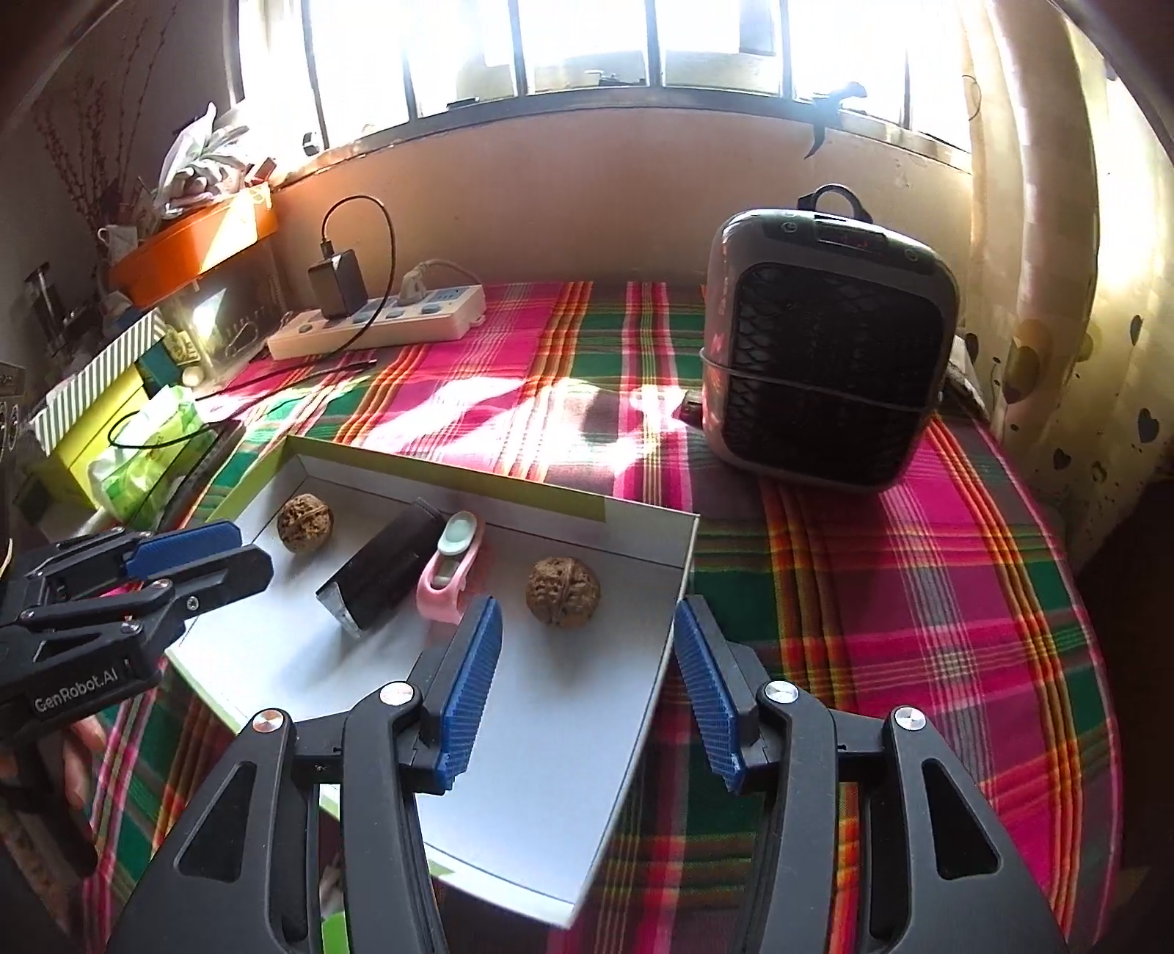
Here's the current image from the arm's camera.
Question: Suppose the gripper picks items starting from the bottom of the frame and working up. Which of the walnut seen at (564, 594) or the white power strip does it pick first? Answer in JSON.
Answer: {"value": "the walnut"}

Question: If a flash went off at the camera, which object would its light reach first, the white power strip or the walnut? Answer in JSON.
Answer: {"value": "the walnut"}

Question: Would an on-camera flash light the white power strip less strongly than the walnut? Answer in JSON.
Answer: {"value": "yes"}

